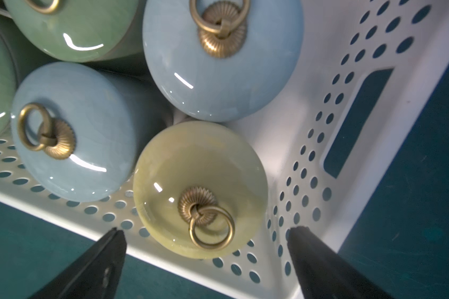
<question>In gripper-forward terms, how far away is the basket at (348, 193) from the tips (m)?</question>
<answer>0.025 m.</answer>
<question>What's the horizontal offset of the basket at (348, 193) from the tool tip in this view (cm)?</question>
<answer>9.1 cm right.</answer>
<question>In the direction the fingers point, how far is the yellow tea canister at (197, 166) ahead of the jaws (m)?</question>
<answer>0.018 m.</answer>
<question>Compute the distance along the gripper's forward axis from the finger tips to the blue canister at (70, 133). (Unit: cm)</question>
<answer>2.3 cm.</answer>
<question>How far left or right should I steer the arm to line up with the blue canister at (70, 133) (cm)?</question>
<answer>7.1 cm left.</answer>
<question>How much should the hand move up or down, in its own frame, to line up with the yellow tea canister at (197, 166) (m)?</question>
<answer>0.034 m up.</answer>
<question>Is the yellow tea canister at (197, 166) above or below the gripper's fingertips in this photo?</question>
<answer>Above.</answer>
